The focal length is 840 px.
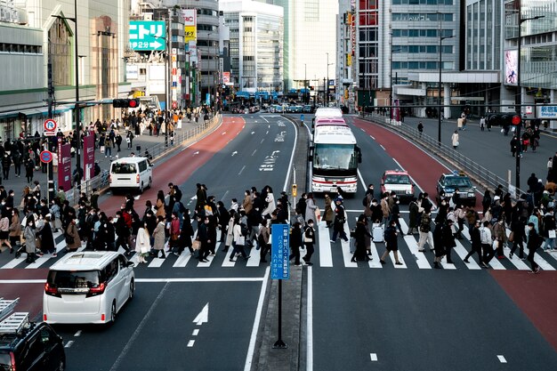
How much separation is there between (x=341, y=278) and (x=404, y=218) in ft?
39.5

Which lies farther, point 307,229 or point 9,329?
point 307,229

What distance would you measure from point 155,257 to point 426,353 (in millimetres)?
12641

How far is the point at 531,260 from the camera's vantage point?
26.0 m

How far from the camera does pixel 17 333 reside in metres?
14.5

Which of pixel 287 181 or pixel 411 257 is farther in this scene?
pixel 287 181

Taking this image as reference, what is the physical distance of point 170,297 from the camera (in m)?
22.9

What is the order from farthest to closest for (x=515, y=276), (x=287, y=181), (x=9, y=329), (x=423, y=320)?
1. (x=287, y=181)
2. (x=515, y=276)
3. (x=423, y=320)
4. (x=9, y=329)

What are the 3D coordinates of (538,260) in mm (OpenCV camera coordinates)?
(8657, 2486, 27969)

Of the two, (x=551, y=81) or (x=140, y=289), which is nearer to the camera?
(x=140, y=289)

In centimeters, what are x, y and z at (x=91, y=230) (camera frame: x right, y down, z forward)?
(-644, 156, 2891)

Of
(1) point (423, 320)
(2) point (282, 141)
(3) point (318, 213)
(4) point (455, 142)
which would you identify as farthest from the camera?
(2) point (282, 141)

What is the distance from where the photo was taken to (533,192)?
3756 centimetres

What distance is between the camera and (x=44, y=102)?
6606 centimetres

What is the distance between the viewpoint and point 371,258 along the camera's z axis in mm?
28000

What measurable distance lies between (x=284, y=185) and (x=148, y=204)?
16165mm

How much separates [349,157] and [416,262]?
1490 centimetres

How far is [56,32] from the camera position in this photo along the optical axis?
70250 millimetres

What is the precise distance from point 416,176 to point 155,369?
34.7 meters

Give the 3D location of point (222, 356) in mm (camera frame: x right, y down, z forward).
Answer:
(-1185, 3641, 17922)

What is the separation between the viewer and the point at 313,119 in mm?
70312

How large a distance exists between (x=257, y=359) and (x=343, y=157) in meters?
25.1

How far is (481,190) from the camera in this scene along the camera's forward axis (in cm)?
4422
